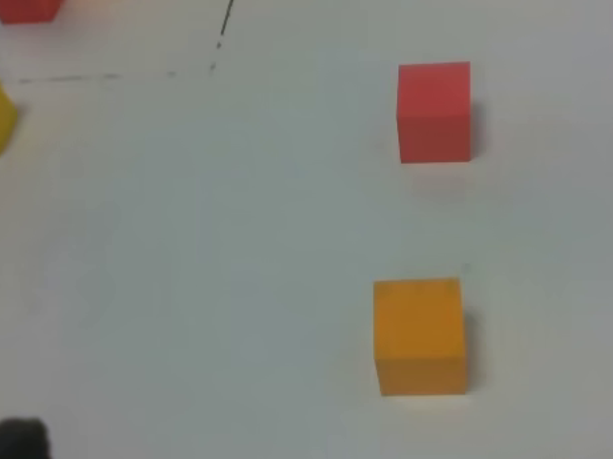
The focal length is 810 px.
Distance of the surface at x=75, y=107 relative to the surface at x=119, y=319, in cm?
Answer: Around 17.7 cm.
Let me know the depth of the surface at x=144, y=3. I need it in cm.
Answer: Around 60.1 cm.
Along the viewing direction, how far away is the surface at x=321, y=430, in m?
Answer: Around 0.376 m.
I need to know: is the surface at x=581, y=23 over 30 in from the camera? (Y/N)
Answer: N.
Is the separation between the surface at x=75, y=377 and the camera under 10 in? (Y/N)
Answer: N.
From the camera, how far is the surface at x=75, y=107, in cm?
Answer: Around 53.9 cm.
